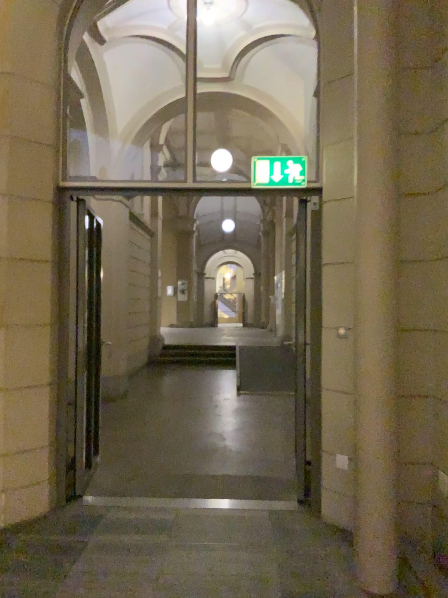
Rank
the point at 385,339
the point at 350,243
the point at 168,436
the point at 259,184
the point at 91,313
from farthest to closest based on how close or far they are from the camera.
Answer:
1. the point at 168,436
2. the point at 91,313
3. the point at 259,184
4. the point at 350,243
5. the point at 385,339

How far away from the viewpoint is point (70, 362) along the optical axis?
3506mm

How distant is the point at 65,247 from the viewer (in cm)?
345

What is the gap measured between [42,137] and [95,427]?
2.22m

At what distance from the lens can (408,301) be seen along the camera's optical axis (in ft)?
9.78

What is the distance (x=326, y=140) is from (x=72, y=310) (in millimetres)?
2124

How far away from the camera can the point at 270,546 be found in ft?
9.06

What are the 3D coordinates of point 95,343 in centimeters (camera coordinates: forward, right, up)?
(395, -101, -40)

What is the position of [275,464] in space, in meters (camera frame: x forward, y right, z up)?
(4.09, 0.43, -1.41)

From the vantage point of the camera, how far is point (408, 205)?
9.81 ft

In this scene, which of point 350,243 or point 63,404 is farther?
point 63,404

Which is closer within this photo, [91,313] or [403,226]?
[403,226]

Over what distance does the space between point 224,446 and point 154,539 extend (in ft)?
5.89

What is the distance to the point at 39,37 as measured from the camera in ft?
10.5

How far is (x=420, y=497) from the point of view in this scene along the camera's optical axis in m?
2.94

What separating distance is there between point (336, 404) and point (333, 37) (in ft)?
7.81

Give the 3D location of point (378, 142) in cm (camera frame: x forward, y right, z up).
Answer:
(240, 75, 72)

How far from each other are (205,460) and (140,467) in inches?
21.6

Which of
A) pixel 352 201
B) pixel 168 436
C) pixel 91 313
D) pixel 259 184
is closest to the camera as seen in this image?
pixel 352 201

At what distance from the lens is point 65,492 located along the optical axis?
3346mm

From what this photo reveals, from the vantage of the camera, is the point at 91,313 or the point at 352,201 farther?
the point at 91,313

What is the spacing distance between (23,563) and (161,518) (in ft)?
2.71

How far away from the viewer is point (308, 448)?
11.4 feet
